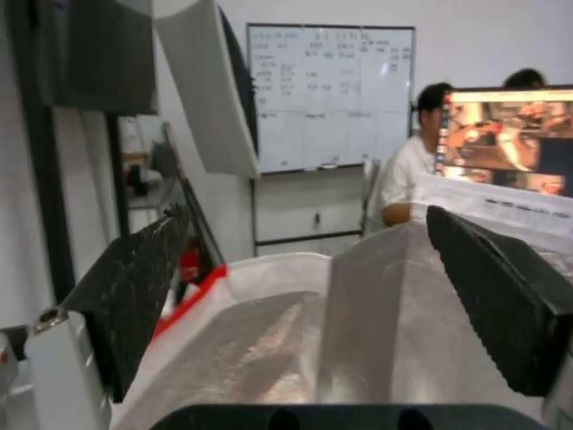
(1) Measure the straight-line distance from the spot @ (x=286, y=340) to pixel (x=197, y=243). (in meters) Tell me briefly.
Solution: Around 2.76 meters, point to point.
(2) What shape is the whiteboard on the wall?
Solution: The whiteboard is rectangular.
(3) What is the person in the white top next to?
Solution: The person is next to a screen showing a colorful picture.
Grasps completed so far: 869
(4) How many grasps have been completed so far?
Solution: 869 grasps have been completed so far.
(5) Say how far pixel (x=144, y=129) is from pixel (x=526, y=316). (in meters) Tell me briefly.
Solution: roughly 2.84 meters
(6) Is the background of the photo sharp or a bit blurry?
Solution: The background is a bit blurry.
